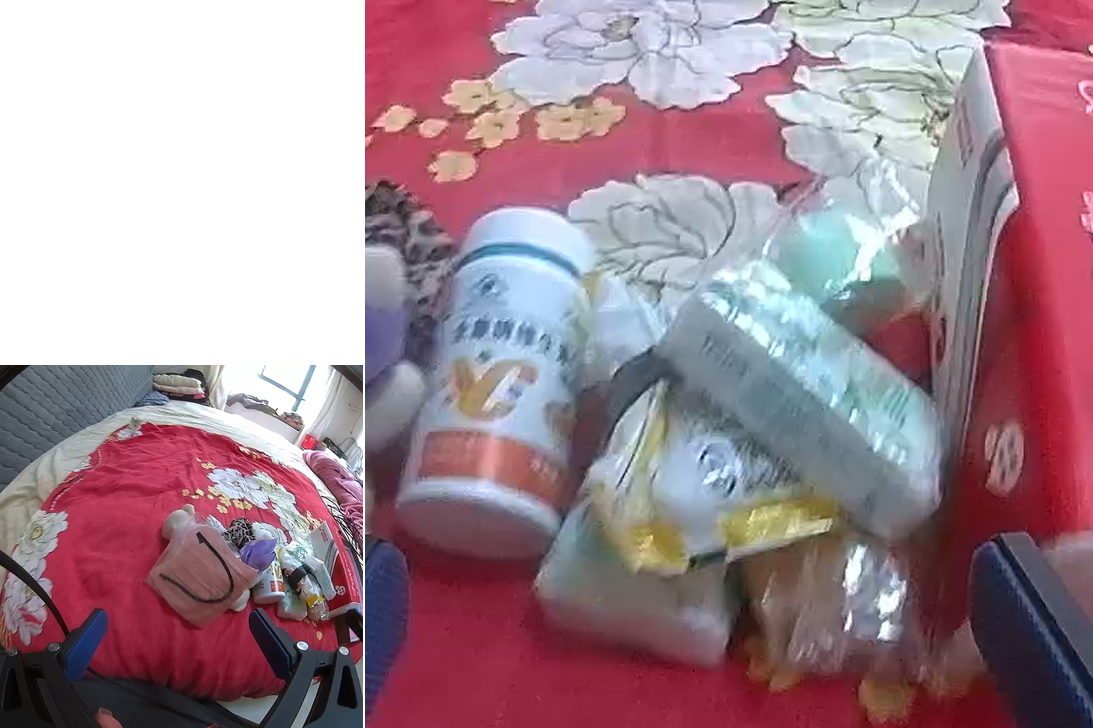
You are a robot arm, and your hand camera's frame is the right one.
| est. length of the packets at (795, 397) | 8 cm |
